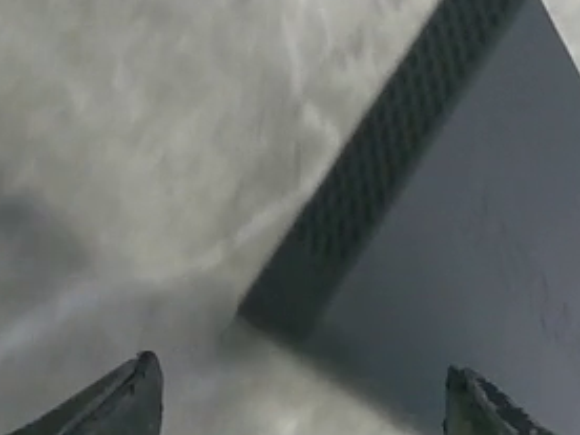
viewer distance to pixel 47,3 (millimetres):
149
farther from camera (pixel 547,204 vs pixel 108,225):
pixel 547,204
nearer to lens (pixel 507,370 / pixel 255,156):
pixel 255,156
Distance (pixel 160,234, pixel 108,225) (millimetres):
12
depth of pixel 160,234 (millimetres):
175
camera depth of pixel 522,223 (millimetres):
211
Euclidean pixel 255,156–pixel 47,3 (millimetres):
55
3D dist pixel 522,223 to pixel 507,370 (millimetres):
44
